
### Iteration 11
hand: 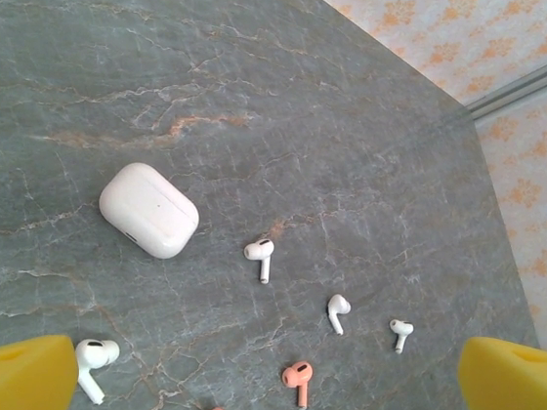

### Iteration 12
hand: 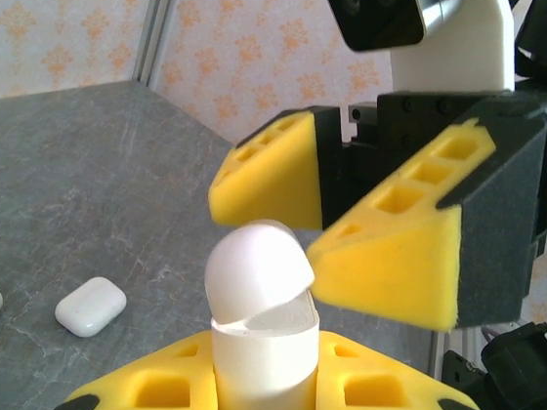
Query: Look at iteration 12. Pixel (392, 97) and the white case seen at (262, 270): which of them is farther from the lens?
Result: pixel (392, 97)
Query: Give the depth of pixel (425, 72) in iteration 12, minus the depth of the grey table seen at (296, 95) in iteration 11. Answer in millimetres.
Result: -248 millimeters
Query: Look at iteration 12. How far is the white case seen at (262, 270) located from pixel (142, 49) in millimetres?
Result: approximately 829 millimeters
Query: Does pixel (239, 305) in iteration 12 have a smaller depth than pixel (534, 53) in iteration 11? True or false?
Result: true
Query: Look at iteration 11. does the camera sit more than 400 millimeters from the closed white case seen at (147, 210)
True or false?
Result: false
